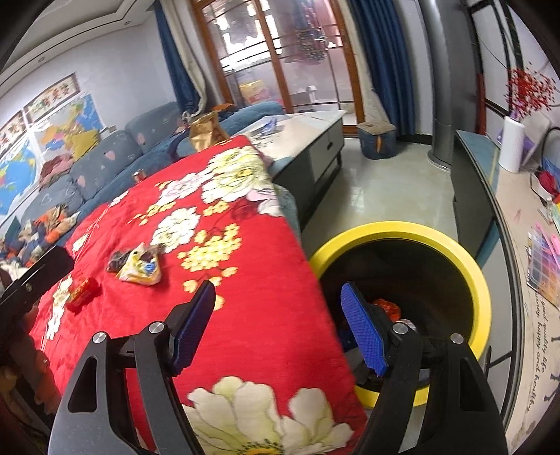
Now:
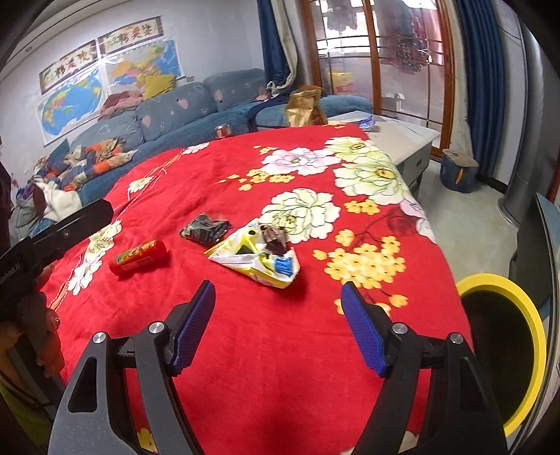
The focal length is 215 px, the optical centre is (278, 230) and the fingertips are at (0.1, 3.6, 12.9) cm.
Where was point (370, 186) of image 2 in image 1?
[226, 188]
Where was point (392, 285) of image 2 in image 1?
[227, 261]
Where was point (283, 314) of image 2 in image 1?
[156, 301]
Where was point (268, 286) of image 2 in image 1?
[149, 286]
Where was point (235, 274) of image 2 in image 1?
[134, 285]
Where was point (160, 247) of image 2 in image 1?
[92, 282]
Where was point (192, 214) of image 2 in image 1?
[112, 253]
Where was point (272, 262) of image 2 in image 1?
[144, 268]
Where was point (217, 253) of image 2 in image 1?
[122, 274]
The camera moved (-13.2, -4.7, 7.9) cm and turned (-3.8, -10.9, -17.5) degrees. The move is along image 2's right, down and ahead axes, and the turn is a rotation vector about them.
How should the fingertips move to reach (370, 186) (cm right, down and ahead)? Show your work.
Match in image 1: (226, 188)
Lens distortion: too large to triangulate
Depth ≈ 30.3 cm
Right of the camera ≈ 14.1 cm
Down from the camera ≈ -6.8 cm
Offset = (right, down, depth) - fingertips = (14.1, -6.8, 30.3) - (0.1, 3.6, 12.9) = (14.0, -10.4, 17.4) cm
Between the fingers? no
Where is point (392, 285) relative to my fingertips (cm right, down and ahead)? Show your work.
Match in image 1: (227, 261)
Lens distortion: too large to triangulate
Depth ≈ 18.6 cm
Right of the camera ≈ 11.3 cm
Down from the camera ≈ 5.4 cm
Offset = (right, down, depth) - fingertips = (11.3, 5.4, 18.6) - (0.1, 3.6, 12.9) = (11.2, 1.8, 5.7) cm
Between the fingers? no
